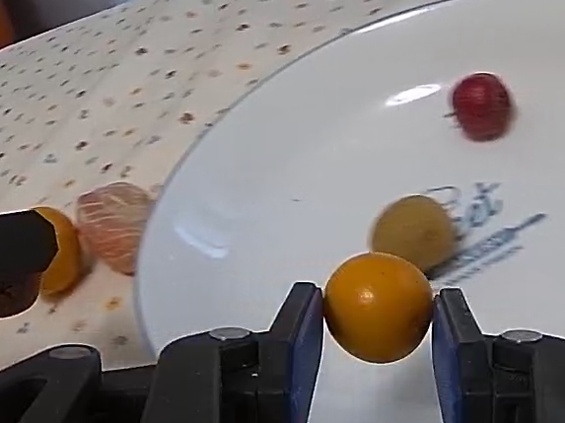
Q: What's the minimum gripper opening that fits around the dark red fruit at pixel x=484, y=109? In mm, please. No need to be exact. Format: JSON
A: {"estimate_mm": 23}
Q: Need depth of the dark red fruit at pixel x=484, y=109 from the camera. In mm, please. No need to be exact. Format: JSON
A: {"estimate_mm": 273}
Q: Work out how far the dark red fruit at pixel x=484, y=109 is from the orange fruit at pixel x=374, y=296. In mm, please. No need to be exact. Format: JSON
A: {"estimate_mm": 151}
